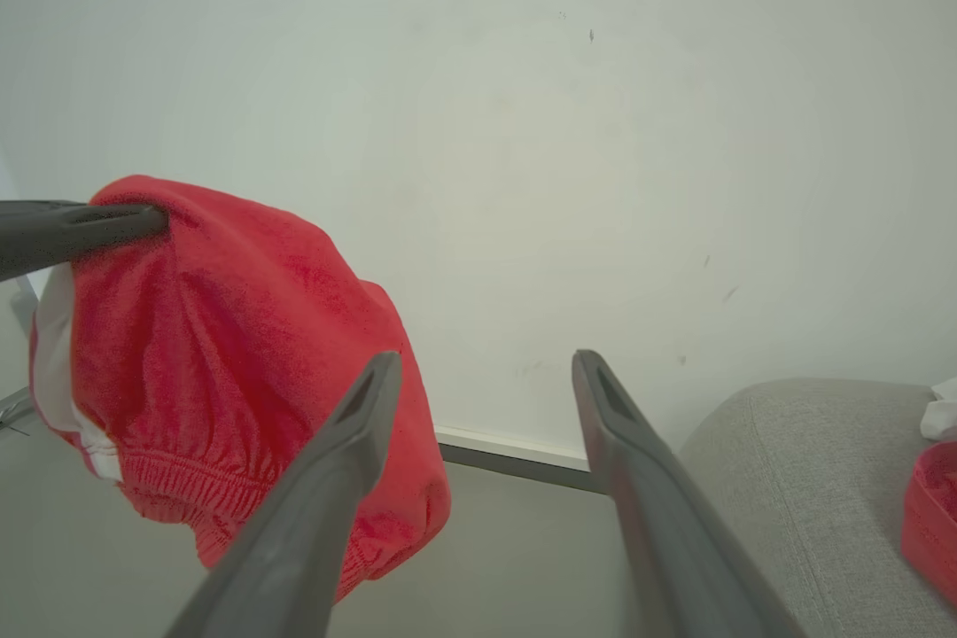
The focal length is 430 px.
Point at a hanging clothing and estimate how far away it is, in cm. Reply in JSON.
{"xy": [228, 355], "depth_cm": 18.2}
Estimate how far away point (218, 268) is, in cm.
17.2
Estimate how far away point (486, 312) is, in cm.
56.1
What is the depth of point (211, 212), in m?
0.18
